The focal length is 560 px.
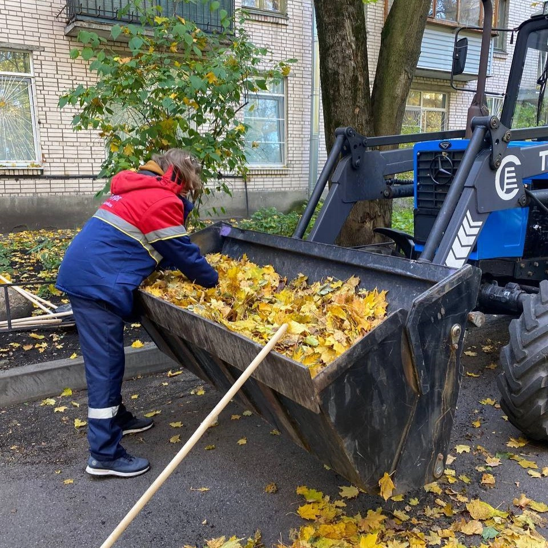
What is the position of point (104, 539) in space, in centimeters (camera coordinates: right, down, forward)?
(-82, 129, 272)

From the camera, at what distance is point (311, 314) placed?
2.82 meters

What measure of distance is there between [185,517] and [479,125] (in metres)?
2.69

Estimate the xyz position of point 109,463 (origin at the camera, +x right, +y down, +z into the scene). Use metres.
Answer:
(-0.95, 1.10, 3.24)

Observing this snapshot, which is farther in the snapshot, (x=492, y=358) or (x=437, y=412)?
(x=492, y=358)

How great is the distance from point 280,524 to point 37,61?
10443 mm

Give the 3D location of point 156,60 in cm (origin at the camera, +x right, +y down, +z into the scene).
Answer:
(-105, -190, 500)

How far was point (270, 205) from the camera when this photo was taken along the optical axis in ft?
44.5

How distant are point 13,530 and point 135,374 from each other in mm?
1965

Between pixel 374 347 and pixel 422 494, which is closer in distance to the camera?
pixel 374 347

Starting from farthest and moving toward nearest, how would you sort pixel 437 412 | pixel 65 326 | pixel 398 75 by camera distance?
1. pixel 398 75
2. pixel 65 326
3. pixel 437 412

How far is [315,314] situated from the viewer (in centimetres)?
283

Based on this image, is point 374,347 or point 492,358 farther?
point 492,358

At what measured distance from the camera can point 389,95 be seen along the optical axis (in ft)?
20.5

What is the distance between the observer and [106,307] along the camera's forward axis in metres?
3.20

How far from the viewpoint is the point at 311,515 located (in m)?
2.81

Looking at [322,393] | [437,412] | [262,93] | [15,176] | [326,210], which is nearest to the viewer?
[322,393]

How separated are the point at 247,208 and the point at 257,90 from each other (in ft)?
24.9

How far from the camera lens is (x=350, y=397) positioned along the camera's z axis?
2148mm

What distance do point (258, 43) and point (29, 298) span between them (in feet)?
30.8

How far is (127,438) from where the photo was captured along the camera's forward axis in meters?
3.74

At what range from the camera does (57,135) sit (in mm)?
10969

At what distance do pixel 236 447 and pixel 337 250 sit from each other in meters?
1.40
